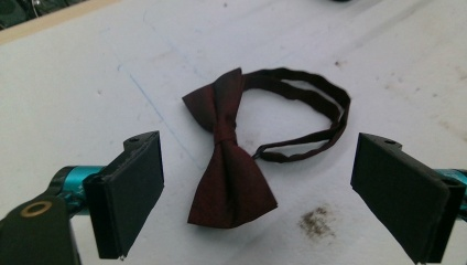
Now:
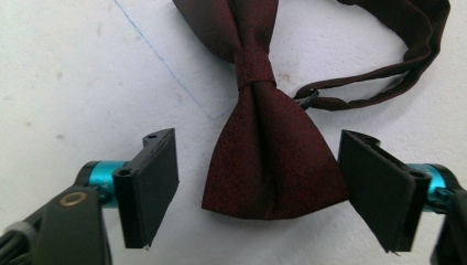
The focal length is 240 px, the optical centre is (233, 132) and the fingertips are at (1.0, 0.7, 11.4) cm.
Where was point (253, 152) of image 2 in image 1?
[221, 183]
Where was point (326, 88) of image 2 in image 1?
[273, 147]
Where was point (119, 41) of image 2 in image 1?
[149, 123]
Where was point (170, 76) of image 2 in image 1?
[177, 143]
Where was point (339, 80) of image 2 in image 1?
[284, 142]
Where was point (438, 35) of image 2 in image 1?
[346, 116]
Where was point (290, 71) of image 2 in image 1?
[253, 139]
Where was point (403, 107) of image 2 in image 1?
[333, 161]
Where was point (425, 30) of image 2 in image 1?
[338, 112]
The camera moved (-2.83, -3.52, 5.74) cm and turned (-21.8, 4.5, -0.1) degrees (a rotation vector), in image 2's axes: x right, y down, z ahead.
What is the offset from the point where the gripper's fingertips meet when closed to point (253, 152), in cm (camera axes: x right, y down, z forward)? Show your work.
Same point in image 1: (221, 183)
Lens distortion: small
Corrected for the turn = (221, 183) rotated by (21.8, -4.5, 0.1) degrees = (202, 90)
Disparity in y = 90 - 152 = -62 px
Pixels from centre = 90 - 132 = -42 px
Depth = (focal length * move down - pixels from centre * move ahead) / disparity = (240 * (-3.52) - (-42) * 5.74) / (-62) = (-844.8 - (-241.08)) / (-62) = -603.72 / (-62) = 9.7 cm
Right of the camera = (x - centre x) * depth / focal length = (253 - 233) * 9.7 / 240 = 0.8 cm
Down from the camera = (y - centre y) * depth / focal length = (152 - 132) * 9.7 / 240 = 0.8 cm
From the fingertips = (right, down, depth) - fingertips = (0.8, 0.8, 9.7) - (1.0, 0.7, 11.4) = (-0.2, 0.1, -1.7) cm
Between the fingers? yes
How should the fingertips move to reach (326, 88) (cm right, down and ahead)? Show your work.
Same point in image 1: (273, 147)
Lens distortion: small
Corrected for the turn = (273, 147) rotated by (21.8, -4.5, 0.1) degrees = (255, 53)
Disparity in x = 255 - 326 = -71 px
Pixels from centre = 255 - 233 = 22 px
Depth = (focal length * move right - pixels from centre * move ahead) / disparity = (240 * (-2.83) - 22 * 5.74) / (-71) = (-679.2 - 126.28) / (-71) = -805.48 / (-71) = 11.3 cm
Right of the camera = (x - centre x) * depth / focal length = (326 - 233) * 11.3 / 240 = 4.4 cm
Down from the camera = (y - centre y) * depth / focal length = (88 - 132) * 11.3 / 240 = -2.1 cm
From the fingertips = (right, down, depth) - fingertips = (4.4, -2.1, 11.3) - (1.0, 0.7, 11.4) = (3.4, -2.8, -0.1) cm
Between the fingers? no
